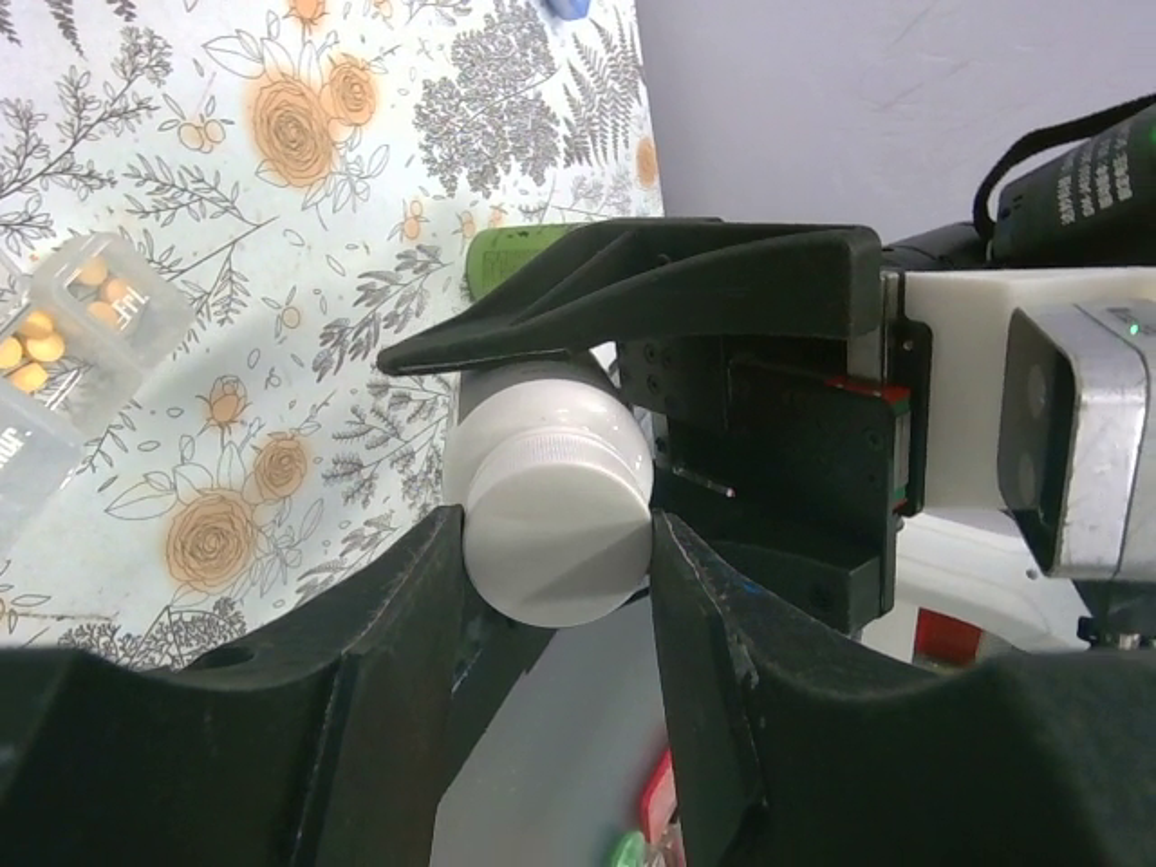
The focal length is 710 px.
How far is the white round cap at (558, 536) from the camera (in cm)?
15.1
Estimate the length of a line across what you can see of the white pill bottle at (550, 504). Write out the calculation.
Actual span ≈ 6.2 cm
Endpoints: (535, 362), (563, 625)
Span in pixels = √((563 − 535)² + (625 − 362)²) = 264 px
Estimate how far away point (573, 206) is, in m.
0.497
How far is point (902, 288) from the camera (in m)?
0.159
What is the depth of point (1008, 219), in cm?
19.7
